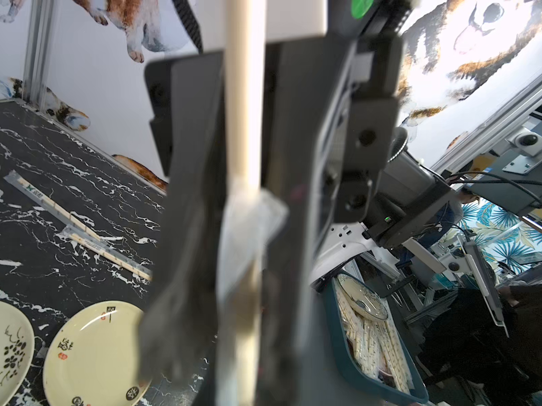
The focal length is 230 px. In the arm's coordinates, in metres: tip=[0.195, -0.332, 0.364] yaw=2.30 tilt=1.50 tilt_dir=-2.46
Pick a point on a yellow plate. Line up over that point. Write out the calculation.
Yellow plate: pixel (92, 356)
Going straight down, the gripper lands: below the image
Gap right in the image: about -0.036 m
Gap up in the image: about 0.118 m
Image right, in the arm's axes = (cos(yaw), sin(yaw)) = (cos(2.30), sin(2.30)) = (-0.666, 0.746)
Image up, in the arm's axes = (-sin(yaw), cos(yaw)) = (-0.746, -0.666)
Move = gap right * image right + gap up * image up = -0.036 * (-0.666, 0.746) + 0.118 * (-0.746, -0.666) = (-0.064, -0.105) m
Goal = tip + move = (0.195, -0.332) + (-0.064, -0.105) = (0.131, -0.437) m
Length of the move = sqrt((-0.064)^2 + (-0.105)^2) = 0.123 m
Lined up before the move (within 0.02 m)? 0.123 >= 0.02, so no
